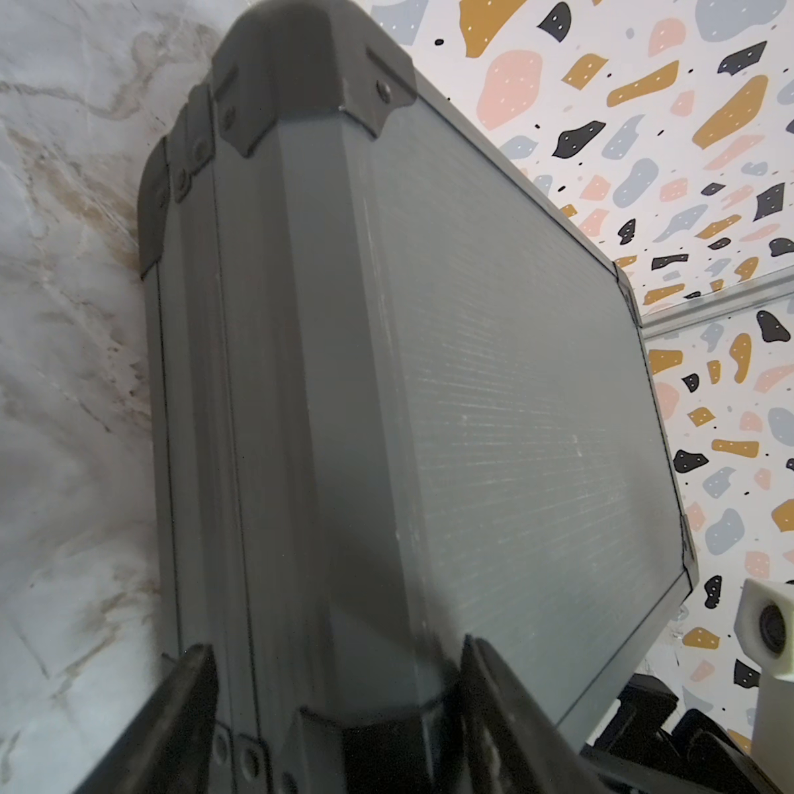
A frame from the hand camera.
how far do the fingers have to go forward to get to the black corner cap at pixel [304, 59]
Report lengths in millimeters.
66 mm.
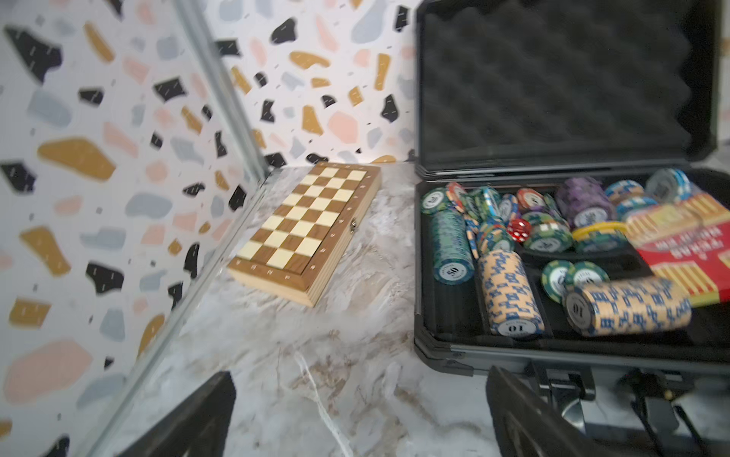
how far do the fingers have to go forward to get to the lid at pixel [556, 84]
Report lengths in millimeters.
277 mm.
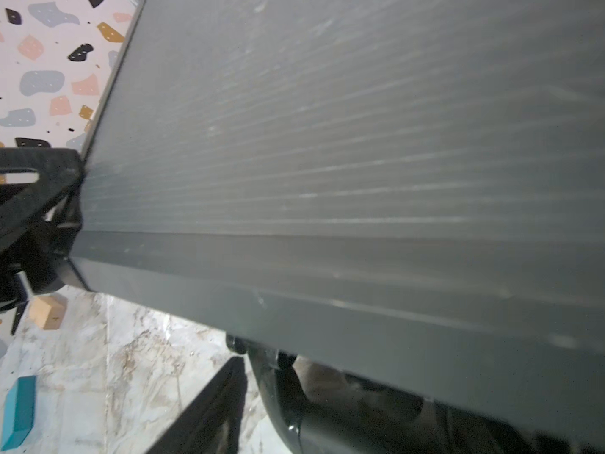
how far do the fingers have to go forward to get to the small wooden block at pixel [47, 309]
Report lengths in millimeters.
191 mm.
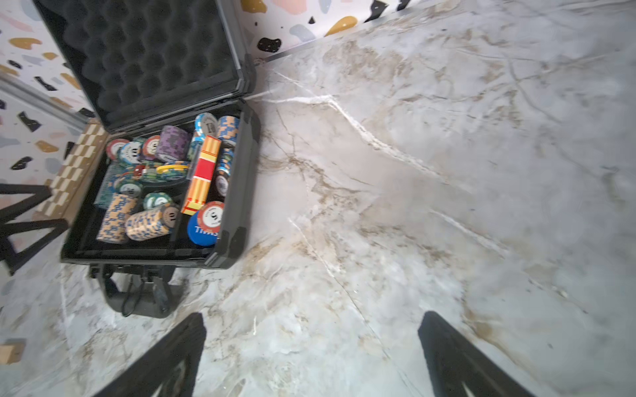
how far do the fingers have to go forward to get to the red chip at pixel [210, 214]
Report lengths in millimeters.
187 mm.
